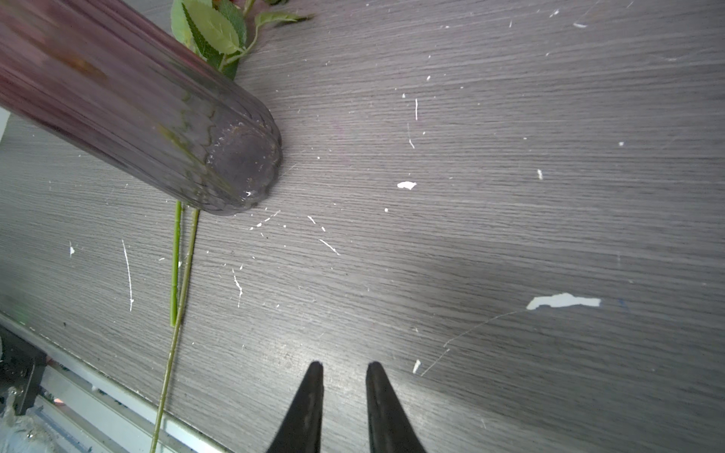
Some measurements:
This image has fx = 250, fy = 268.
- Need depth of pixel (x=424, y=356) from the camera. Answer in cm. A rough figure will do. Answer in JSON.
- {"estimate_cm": 16}
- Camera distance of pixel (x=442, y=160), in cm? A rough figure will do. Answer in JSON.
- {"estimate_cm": 18}
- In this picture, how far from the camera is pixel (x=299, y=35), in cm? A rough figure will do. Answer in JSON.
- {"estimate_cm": 25}
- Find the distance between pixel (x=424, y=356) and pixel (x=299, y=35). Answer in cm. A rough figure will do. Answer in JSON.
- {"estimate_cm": 29}
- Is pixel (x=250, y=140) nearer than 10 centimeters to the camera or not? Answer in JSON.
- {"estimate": false}
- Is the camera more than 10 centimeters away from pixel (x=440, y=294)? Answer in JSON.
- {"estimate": true}
